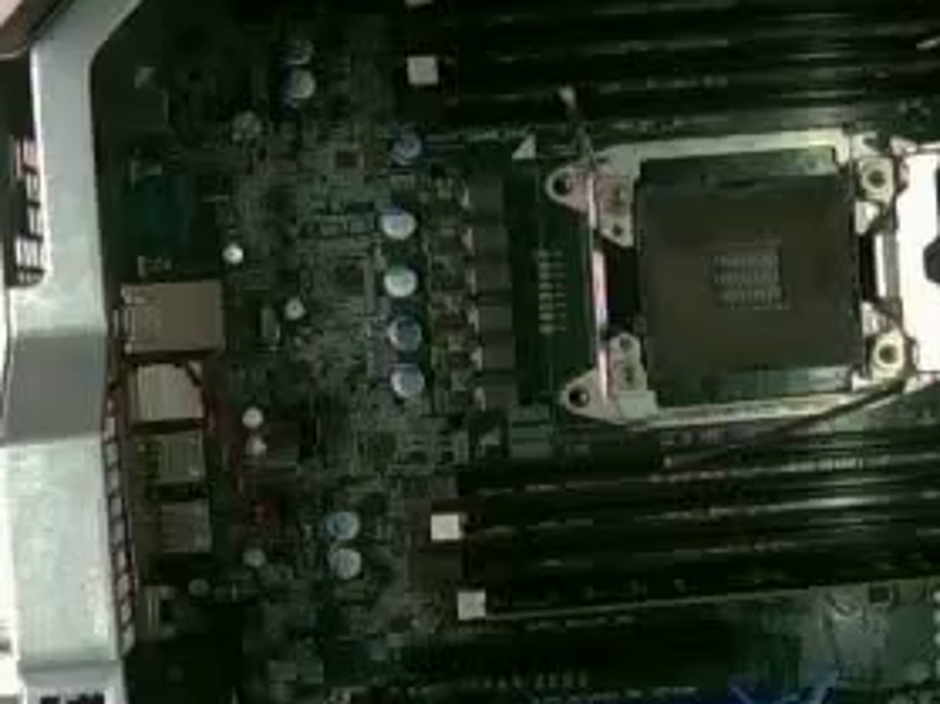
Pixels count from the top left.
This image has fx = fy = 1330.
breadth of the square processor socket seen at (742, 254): 58mm.
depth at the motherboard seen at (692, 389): 354mm.
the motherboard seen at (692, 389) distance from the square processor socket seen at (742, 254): 38mm.
